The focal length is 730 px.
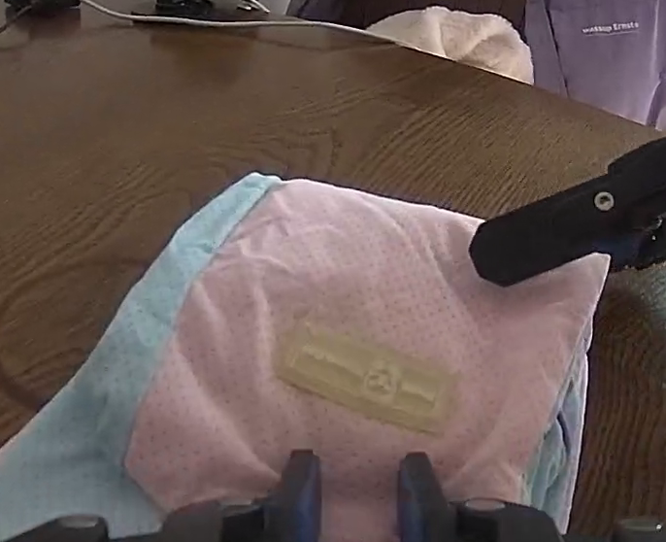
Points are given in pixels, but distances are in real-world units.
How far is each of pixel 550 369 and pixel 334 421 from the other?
0.189 feet

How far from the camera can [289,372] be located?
17.0 centimetres

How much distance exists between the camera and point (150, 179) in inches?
12.00

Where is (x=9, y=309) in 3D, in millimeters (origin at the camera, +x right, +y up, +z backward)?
(-109, -12, -225)

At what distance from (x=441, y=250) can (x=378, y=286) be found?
24 millimetres

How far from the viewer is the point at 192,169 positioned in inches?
12.41

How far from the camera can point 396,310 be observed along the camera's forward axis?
18.0 cm

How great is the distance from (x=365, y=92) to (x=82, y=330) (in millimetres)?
247

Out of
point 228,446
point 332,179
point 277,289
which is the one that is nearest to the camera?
point 228,446

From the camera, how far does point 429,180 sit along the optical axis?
32.4cm

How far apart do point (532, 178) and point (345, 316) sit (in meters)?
0.194

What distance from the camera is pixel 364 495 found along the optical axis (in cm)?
15.7

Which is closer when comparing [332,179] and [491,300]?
[491,300]

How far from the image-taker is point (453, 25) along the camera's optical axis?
67.9 centimetres

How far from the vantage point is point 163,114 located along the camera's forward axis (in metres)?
0.363

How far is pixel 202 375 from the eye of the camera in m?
0.171

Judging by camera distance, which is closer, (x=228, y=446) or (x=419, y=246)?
(x=228, y=446)

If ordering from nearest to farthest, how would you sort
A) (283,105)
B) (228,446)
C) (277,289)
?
(228,446) < (277,289) < (283,105)

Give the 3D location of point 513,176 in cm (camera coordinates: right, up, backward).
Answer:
(8.6, 4.6, -33.7)

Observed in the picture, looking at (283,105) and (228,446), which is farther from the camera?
(283,105)

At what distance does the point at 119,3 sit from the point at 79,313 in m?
0.412

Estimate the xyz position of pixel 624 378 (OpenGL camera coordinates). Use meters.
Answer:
(0.095, -0.035, -0.221)

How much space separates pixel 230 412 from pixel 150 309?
0.036 meters
